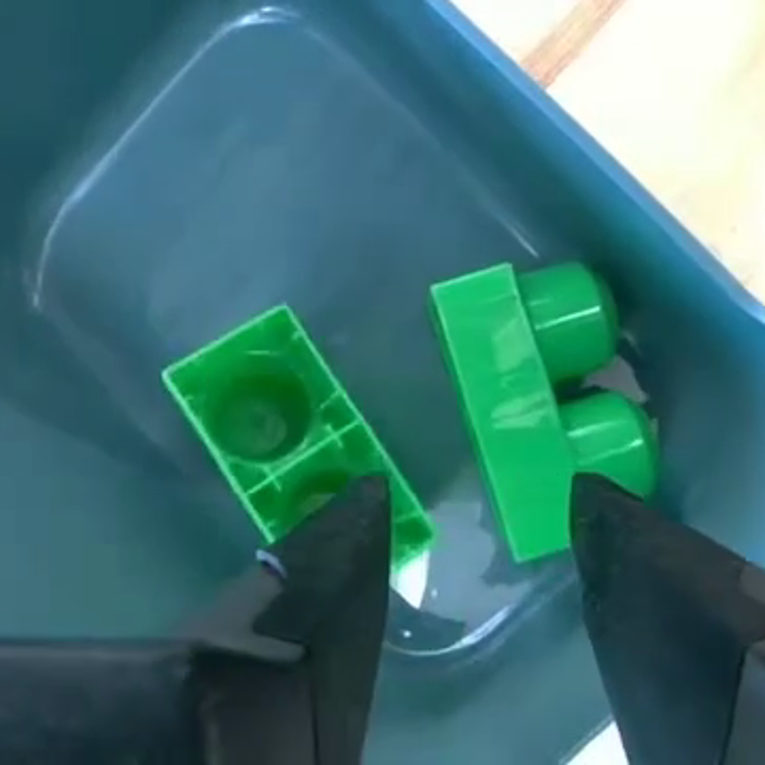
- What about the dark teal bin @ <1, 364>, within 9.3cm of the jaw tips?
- No
